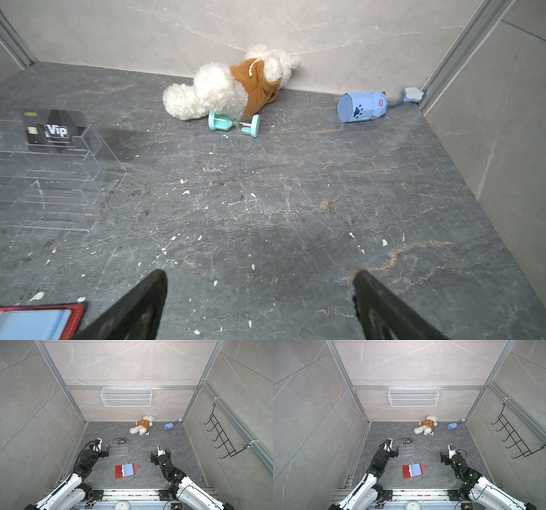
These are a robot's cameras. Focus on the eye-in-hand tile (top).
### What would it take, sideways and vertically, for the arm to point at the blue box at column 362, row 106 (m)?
Right: 0.220 meters, up: 0.017 meters.

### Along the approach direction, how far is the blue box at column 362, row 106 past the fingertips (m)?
0.357 meters.

